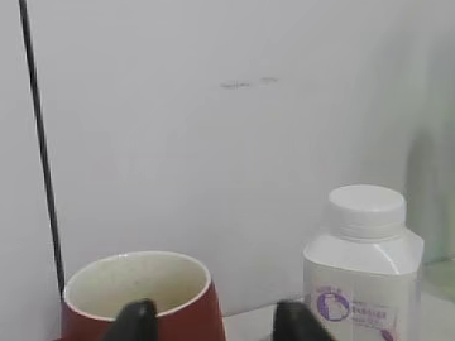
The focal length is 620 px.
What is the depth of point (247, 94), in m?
0.42
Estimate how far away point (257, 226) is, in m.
0.45
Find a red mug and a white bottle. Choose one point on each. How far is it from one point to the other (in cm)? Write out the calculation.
Red mug: at (166, 277), depth ≈ 35.9 cm
White bottle: at (363, 263), depth ≈ 30.5 cm
Difference across the image ≈ 10.1 cm
Depth difference = 35.9 - 30.5 = 5.4 cm
Total distance = √(difference across the image² + depth difference²) = √(10.1² + 5.4²) = 11.5 cm
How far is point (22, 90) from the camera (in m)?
0.36
